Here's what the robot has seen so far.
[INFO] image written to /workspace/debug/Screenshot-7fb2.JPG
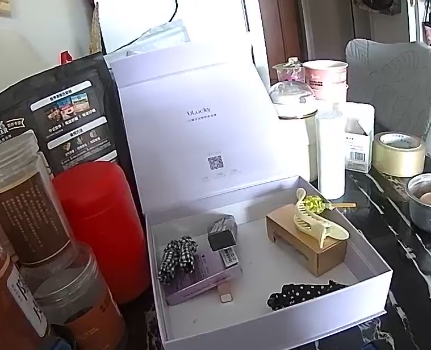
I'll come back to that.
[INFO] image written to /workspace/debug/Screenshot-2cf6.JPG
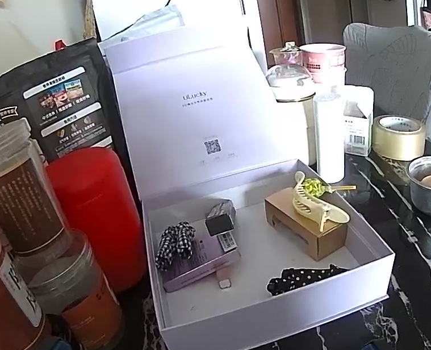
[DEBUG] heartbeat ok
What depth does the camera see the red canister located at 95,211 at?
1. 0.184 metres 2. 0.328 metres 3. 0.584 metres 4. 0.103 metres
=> 2
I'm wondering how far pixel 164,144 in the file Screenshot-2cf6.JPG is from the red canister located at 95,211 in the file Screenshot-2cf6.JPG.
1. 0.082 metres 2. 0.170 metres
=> 2
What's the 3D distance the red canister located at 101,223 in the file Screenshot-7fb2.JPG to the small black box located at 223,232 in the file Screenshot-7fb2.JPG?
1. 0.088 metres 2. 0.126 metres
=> 2
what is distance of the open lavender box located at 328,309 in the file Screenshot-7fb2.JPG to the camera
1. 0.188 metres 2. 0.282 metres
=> 2
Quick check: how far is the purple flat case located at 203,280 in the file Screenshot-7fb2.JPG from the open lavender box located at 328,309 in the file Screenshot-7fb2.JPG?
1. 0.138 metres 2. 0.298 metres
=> 1
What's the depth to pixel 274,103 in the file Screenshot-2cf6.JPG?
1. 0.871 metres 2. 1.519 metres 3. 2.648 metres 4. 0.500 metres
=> 4
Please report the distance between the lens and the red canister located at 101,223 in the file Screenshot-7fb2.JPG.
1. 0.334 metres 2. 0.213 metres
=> 1
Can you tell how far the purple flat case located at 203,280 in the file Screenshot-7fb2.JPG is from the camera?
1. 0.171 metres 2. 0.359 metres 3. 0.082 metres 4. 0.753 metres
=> 2
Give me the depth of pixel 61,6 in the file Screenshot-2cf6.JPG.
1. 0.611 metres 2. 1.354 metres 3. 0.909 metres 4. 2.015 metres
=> 3
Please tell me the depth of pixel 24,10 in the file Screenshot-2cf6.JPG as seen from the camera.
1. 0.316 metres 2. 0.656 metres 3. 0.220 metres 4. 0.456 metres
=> 2
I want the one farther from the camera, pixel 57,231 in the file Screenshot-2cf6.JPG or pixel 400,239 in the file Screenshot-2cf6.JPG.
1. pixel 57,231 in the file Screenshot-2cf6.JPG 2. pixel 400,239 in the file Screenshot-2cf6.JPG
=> 2
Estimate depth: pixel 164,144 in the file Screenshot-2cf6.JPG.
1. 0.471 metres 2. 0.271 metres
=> 1
